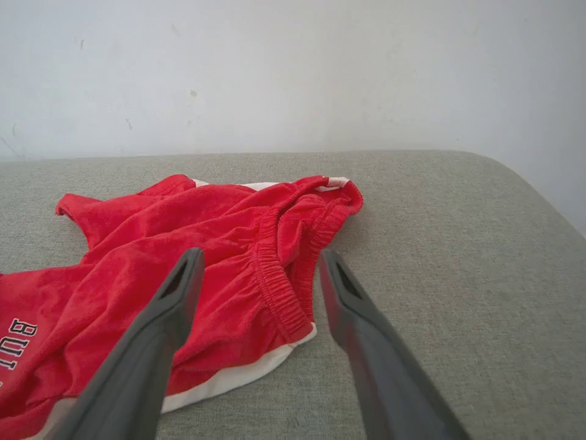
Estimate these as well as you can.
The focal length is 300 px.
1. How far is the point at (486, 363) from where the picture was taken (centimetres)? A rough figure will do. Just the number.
19
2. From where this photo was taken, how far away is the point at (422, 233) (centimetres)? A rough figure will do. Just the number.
28
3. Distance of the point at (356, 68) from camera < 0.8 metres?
yes
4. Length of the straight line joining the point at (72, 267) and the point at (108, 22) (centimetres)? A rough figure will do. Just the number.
37
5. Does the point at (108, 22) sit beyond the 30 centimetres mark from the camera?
yes
